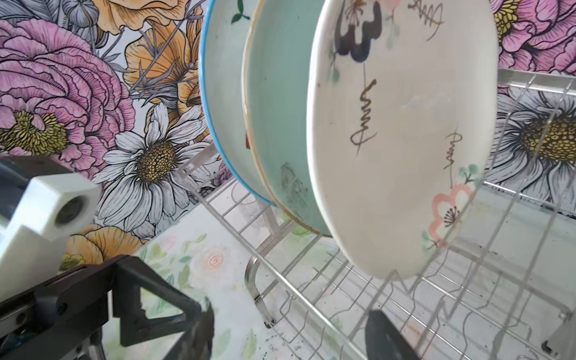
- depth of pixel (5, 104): 0.47 meters
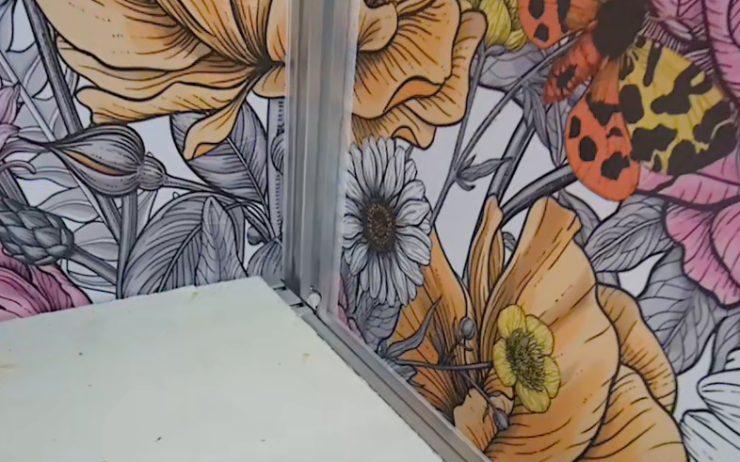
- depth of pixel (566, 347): 0.36 meters
